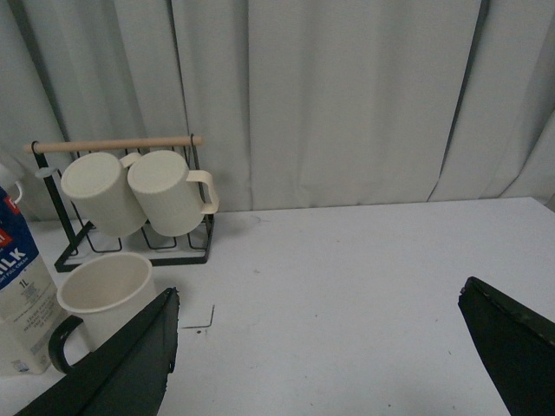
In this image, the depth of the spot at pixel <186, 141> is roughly 48 cm.
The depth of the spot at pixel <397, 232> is 58 cm.
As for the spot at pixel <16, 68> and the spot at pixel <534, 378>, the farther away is the spot at pixel <16, 68>.
